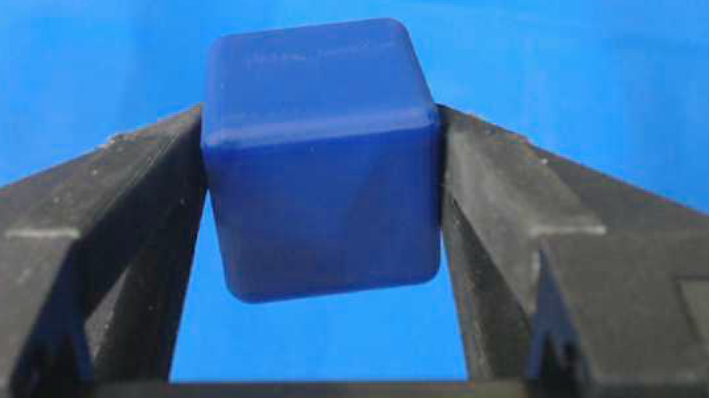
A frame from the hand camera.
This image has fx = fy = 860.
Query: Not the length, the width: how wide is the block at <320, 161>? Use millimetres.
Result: 37 millimetres.
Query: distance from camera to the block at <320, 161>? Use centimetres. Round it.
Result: 13 centimetres.
